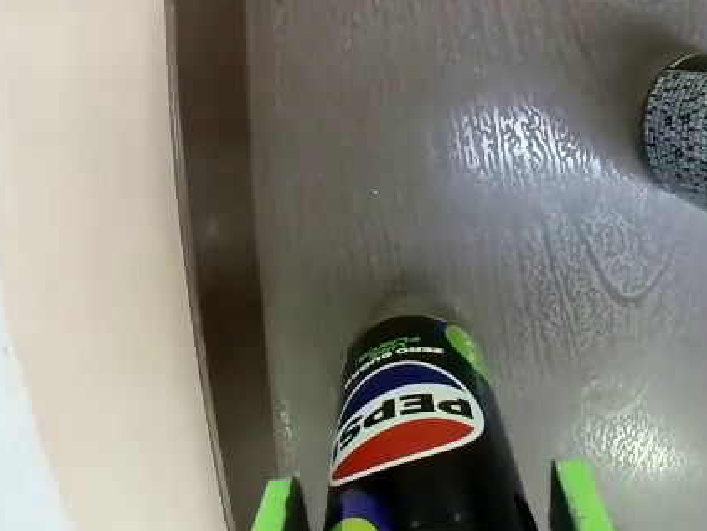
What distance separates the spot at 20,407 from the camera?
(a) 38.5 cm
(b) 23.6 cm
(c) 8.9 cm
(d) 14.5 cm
(b) 23.6 cm
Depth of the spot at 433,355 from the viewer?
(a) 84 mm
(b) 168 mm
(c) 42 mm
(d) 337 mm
(b) 168 mm
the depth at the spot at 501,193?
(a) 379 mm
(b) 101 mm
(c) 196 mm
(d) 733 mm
(c) 196 mm
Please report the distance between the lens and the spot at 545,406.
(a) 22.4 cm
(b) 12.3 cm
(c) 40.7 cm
(a) 22.4 cm
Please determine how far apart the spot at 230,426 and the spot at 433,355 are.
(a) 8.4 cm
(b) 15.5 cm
(a) 8.4 cm
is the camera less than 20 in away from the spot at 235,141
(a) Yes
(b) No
(a) Yes
